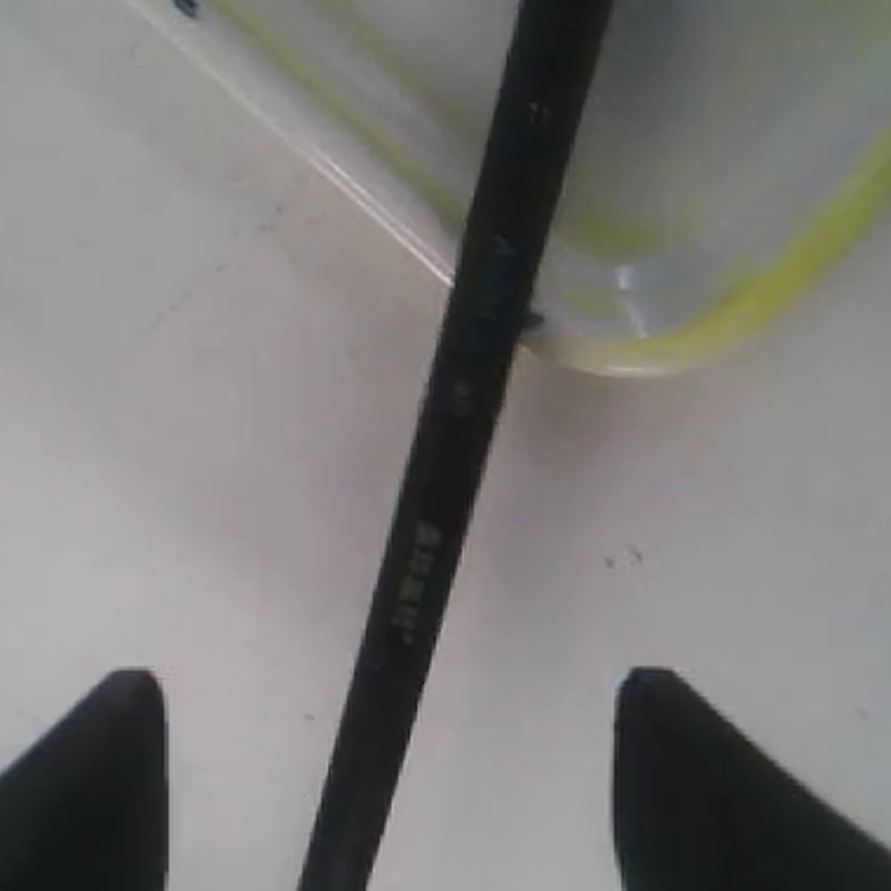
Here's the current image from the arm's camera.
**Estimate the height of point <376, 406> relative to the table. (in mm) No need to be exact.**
About 0 mm.

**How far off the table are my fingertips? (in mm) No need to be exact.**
About 68 mm.

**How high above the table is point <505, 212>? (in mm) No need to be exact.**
About 21 mm.

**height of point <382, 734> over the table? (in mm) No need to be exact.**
About 23 mm.

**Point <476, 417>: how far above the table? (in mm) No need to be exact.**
About 22 mm.

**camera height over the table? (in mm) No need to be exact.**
About 184 mm.

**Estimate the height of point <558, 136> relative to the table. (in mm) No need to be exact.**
About 19 mm.

